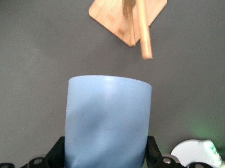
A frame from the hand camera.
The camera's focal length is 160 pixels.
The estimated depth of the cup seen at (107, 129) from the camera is 0.12 meters.
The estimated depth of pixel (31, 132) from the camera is 0.59 meters.
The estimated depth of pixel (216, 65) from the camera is 0.50 meters.
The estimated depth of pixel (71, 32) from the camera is 0.49 meters.
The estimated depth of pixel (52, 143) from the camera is 0.60 meters.
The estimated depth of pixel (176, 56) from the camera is 0.50 meters.
